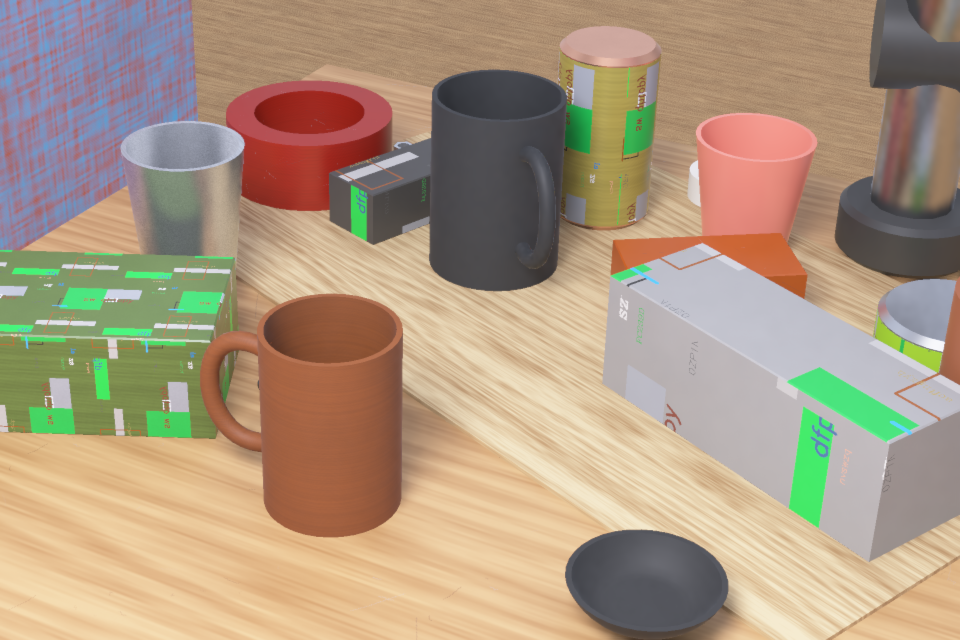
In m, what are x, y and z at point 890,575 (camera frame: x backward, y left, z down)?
(-0.852, -0.200, 0.125)

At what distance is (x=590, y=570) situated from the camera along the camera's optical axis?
2.729 ft

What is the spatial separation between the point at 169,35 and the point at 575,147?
1.524 ft

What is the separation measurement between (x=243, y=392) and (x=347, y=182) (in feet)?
0.68

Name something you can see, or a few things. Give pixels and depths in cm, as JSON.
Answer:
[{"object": "cup", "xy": [751, 183], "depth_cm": 109.0}]

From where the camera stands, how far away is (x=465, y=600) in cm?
83.1

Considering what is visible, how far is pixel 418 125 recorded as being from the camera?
4.318 ft

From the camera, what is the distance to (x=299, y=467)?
2.796 feet

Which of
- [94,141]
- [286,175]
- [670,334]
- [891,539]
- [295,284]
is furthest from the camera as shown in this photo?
[94,141]

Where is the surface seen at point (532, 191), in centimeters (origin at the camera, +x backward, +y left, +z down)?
(-106.2, -3.2, -7.8)

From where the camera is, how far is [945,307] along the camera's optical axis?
1016mm

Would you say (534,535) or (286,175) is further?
(286,175)

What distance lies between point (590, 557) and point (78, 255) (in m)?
0.35

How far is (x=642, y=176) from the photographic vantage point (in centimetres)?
115.5

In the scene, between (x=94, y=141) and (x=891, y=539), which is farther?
(x=94, y=141)

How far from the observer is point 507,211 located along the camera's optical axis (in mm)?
1063

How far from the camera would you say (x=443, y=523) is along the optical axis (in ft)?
2.90

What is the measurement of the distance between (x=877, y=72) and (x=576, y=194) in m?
0.21
